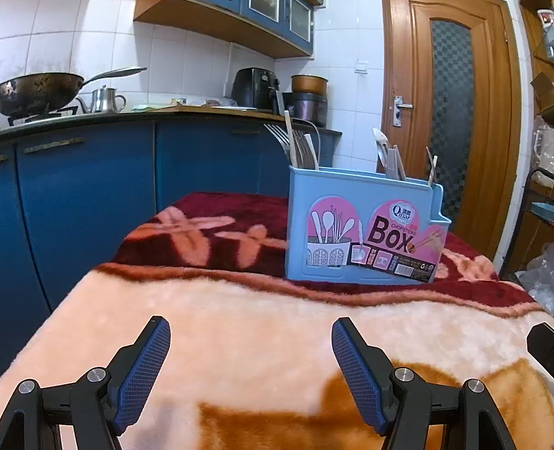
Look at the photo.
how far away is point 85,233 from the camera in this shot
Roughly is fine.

21 in

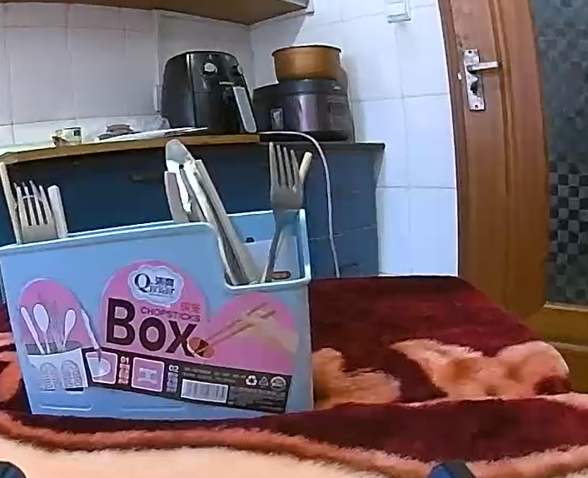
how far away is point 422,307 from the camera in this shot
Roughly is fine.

18 in

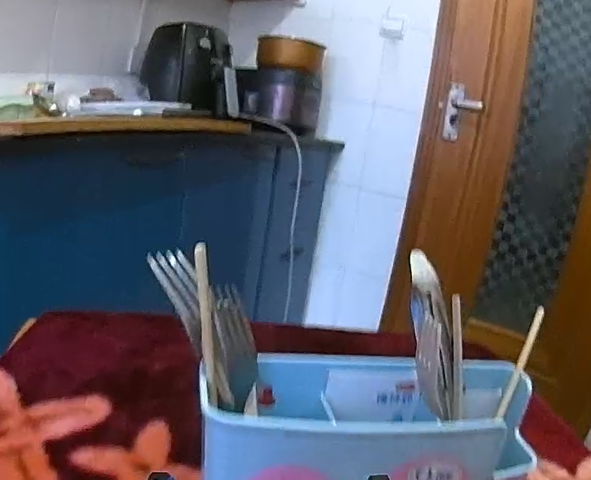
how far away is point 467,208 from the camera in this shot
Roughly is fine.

55 in

